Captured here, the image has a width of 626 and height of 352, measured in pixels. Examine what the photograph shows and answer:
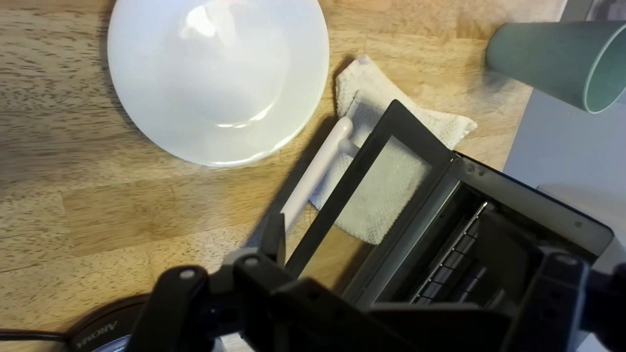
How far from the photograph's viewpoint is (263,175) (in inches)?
13.84

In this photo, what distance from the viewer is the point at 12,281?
0.930ft

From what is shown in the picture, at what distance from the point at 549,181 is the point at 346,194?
3.546 ft

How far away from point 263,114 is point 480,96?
0.977ft

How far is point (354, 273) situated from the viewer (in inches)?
19.78

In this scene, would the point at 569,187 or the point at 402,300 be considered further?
the point at 569,187

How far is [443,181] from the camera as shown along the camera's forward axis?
17.71 inches

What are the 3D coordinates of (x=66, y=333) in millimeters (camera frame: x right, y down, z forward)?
(-225, 141, 324)

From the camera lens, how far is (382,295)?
46.7cm

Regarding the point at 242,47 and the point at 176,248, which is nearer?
the point at 242,47

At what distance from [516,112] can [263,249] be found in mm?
506

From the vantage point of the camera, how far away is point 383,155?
0.348 metres

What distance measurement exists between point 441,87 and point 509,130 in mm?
177

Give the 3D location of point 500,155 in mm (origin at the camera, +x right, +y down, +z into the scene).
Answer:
(280, -34, 543)

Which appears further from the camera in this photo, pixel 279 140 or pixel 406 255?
pixel 406 255

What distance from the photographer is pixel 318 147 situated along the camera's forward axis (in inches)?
14.54

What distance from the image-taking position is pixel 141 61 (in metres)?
0.247

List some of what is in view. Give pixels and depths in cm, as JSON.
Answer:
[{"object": "pale bar handle", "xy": [318, 166], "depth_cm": 34.5}]
